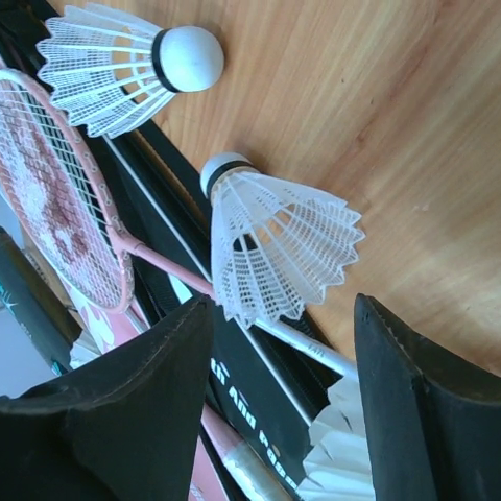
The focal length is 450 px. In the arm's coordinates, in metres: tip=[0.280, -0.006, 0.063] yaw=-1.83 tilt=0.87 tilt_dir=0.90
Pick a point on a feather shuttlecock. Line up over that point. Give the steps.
Feather shuttlecock: at (287, 235)
Spot straight below the gripper: (367, 243)
Error right in the picture ≈ -0.027 m
Error up in the picture ≈ 0.000 m
Picture right, in the arm's axes = (cos(yaw), sin(yaw)) = (cos(-1.83), sin(-1.83)) = (-0.256, -0.967)
Picture up, in the arm's axes = (-sin(yaw), cos(yaw)) = (0.967, -0.256)
Move = error right × picture right + error up × picture up = -0.027 × (-0.256, -0.967) + 0.000 × (0.967, -0.256) = (0.007, 0.026) m
New position = tip + move = (0.280, -0.006) + (0.007, 0.026) = (0.287, 0.020) m
Distance to move = √(0.007² + 0.026²) = 0.027 m
Lined up already (within 0.02 m)? 0.027 ≥ 0.02, so no
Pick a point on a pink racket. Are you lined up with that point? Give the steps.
Pink racket: at (47, 176)
Spot straight below the gripper: (367, 243)
Error right in the picture ≈ -0.275 m
Error up in the picture ≈ -0.043 m, after correcting for the viewing angle (in raw pixels, the point is above the landing spot)
Picture right, in the arm's axes = (cos(yaw), sin(yaw)) = (cos(-1.83), sin(-1.83)) = (-0.256, -0.967)
Picture up, in the arm's axes = (-sin(yaw), cos(yaw)) = (0.967, -0.256)
Move = error right × picture right + error up × picture up = -0.275 × (-0.256, -0.967) + (-0.043) × (0.967, -0.256) = (0.029, 0.277) m
New position = tip + move = (0.280, -0.006) + (0.029, 0.277) = (0.309, 0.271) m
Distance to move = √(0.029² + 0.277²) = 0.279 m
Lined up (within 0.02 m)? 0.279 ≥ 0.02, so no
